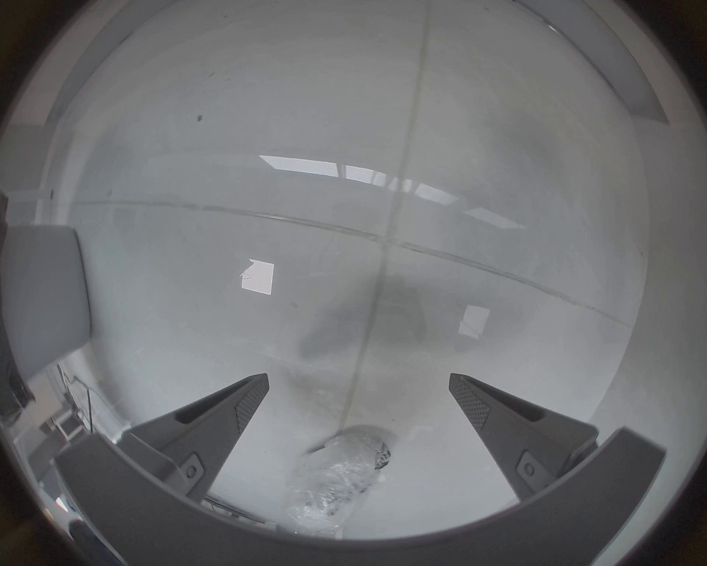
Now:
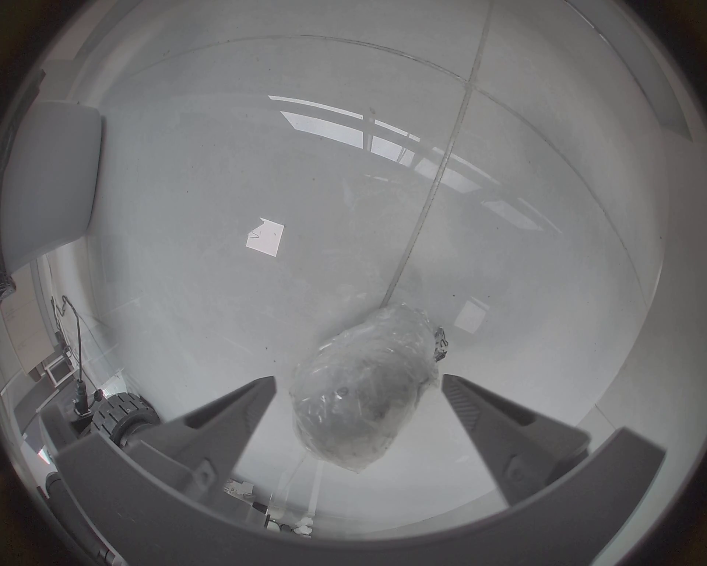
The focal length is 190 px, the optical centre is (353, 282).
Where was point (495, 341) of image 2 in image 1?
[446, 420]
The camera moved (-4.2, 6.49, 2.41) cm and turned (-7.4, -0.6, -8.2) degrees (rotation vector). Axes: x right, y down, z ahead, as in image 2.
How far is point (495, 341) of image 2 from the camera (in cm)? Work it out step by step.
Same point in image 1: (446, 420)
Lens distortion: too large to triangulate
Depth ≈ 11.9 cm
